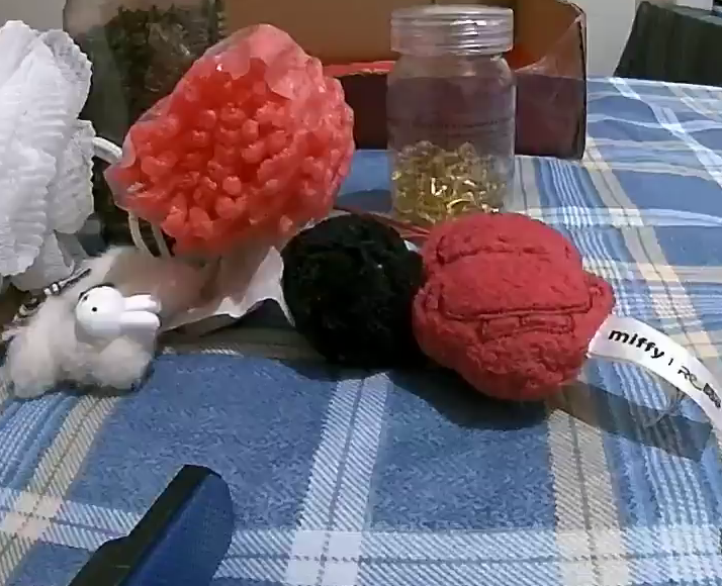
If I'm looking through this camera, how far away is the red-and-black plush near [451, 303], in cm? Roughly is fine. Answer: 13 cm
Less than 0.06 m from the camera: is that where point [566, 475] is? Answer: No
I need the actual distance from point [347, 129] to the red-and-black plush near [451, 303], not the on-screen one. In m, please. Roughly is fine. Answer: 0.06 m
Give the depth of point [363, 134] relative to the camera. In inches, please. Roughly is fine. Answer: 11 in
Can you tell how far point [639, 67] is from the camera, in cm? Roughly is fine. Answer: 121 cm
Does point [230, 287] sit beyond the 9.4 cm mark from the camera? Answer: Yes
